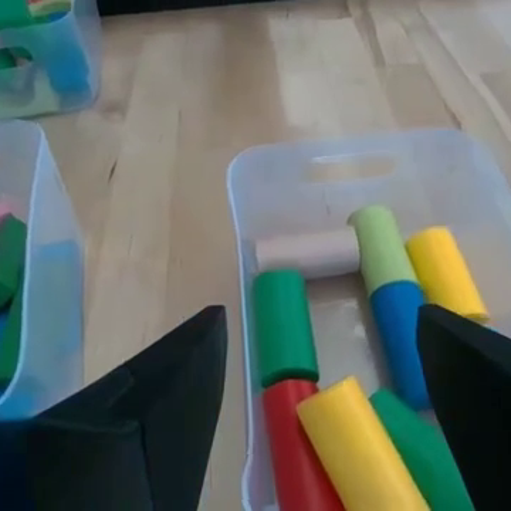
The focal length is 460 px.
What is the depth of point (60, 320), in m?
0.242
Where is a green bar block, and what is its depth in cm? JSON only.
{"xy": [286, 349], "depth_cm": 23.2}
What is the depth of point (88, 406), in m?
0.061
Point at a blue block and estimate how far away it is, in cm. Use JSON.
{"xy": [396, 300], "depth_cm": 24.7}
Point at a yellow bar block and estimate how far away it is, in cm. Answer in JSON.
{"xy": [375, 484], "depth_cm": 17.8}
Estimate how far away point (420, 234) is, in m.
0.276
